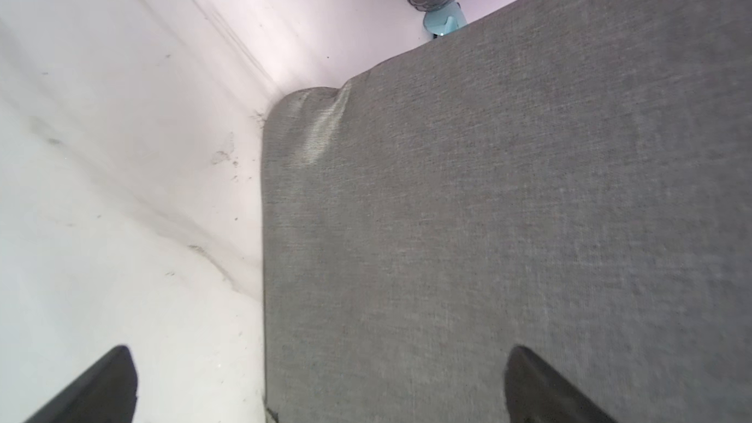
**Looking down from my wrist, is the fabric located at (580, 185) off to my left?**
No

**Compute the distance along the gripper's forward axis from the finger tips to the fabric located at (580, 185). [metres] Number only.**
0.052

